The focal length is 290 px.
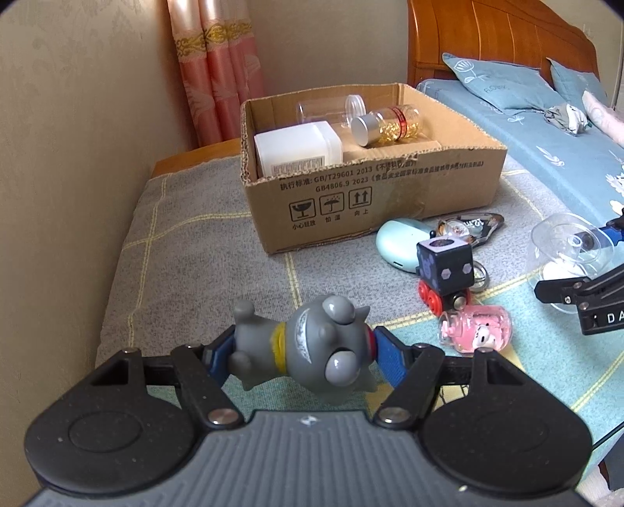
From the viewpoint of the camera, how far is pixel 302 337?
119 mm

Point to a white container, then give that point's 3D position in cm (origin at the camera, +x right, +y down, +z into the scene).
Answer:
(296, 150), at (-1.2, -10.3, 25.4)

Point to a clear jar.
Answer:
[328,111]

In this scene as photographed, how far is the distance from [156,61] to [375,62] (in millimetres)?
994

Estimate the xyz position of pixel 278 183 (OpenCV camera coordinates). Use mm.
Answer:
(-22, -54, 191)

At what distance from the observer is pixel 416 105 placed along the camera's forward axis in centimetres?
34.0

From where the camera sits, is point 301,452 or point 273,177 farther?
point 273,177

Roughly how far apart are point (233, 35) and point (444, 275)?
71.5 centimetres

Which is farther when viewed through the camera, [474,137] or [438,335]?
[474,137]

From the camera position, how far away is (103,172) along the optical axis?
0.259 metres

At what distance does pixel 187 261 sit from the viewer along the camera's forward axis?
24.2 centimetres

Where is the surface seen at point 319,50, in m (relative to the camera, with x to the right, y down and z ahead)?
(0.042, -0.891, 0.983)

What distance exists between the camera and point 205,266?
0.236 metres

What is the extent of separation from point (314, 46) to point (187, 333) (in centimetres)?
123.3

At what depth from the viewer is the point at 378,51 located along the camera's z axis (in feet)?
3.288

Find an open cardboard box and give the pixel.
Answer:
[390,195]

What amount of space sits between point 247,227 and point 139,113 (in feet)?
1.010

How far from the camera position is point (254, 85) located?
2.614 feet

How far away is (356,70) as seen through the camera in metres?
1.067
